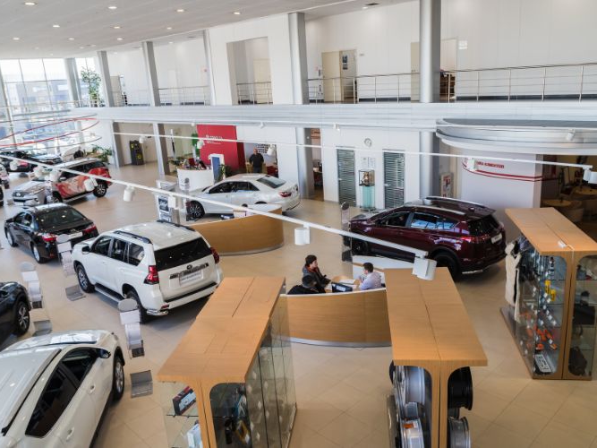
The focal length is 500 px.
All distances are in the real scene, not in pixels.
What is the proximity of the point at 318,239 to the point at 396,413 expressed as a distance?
801 centimetres

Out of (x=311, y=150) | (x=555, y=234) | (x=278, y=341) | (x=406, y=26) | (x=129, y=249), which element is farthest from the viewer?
(x=311, y=150)

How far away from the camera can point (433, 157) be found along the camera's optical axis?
14181 millimetres

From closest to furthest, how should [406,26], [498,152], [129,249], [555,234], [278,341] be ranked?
[278,341] → [555,234] → [129,249] → [498,152] → [406,26]

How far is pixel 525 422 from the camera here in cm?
607

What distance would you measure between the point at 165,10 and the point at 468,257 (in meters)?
10.4

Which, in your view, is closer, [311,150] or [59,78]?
[311,150]

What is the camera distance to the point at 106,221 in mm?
16581

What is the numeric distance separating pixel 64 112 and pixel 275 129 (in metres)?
18.4

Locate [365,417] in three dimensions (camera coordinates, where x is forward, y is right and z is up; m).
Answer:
(6.29, 0.84, -2.42)

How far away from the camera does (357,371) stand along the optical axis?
727 cm

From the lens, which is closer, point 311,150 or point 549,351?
point 549,351

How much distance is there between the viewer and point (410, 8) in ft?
50.0

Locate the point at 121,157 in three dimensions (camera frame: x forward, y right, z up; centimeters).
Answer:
(2906, -1025, 386)

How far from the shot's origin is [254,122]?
57.6 ft

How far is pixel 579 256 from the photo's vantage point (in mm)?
6415

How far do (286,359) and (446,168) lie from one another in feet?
36.4

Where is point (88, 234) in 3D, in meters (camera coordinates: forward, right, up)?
(12.97, -5.43, -0.27)

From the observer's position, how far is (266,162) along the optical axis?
23.2 metres

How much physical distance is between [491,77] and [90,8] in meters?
10.9

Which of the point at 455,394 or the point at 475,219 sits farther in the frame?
the point at 475,219

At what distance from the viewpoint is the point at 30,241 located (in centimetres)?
1297

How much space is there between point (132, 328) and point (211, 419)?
3.24 meters
